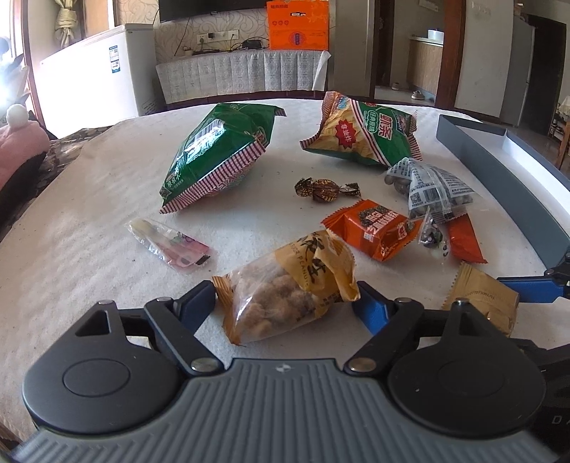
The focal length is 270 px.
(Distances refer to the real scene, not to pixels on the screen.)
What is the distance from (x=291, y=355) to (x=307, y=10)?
6.190 feet

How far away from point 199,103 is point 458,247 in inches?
77.23

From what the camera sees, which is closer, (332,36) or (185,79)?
(185,79)

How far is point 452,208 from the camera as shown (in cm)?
19.4

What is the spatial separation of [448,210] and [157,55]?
2434 millimetres

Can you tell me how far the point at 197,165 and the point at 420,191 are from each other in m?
0.183

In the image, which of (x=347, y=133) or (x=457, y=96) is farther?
(x=457, y=96)

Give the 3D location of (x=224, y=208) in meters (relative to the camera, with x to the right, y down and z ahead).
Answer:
(-0.054, -0.013, 0.235)

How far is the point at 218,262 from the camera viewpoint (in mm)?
186

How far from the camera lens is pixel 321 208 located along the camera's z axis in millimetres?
232

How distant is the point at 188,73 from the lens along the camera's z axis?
1569 mm

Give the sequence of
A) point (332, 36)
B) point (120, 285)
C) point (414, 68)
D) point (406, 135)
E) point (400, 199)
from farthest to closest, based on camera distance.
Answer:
point (414, 68), point (332, 36), point (406, 135), point (400, 199), point (120, 285)

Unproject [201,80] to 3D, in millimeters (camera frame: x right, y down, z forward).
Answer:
(-583, -1006, 1623)

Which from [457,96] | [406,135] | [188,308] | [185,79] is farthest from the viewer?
[457,96]

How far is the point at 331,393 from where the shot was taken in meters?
0.049

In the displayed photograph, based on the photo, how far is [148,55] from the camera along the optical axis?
151.5 cm

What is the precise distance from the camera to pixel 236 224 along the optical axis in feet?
0.715

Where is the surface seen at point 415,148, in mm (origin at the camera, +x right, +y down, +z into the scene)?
(158, -90, 283)

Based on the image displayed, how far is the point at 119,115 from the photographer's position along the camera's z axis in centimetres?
149.3

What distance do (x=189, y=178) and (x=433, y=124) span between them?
0.459 meters

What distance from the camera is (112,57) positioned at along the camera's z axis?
1.212 metres

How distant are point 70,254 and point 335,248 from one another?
234mm
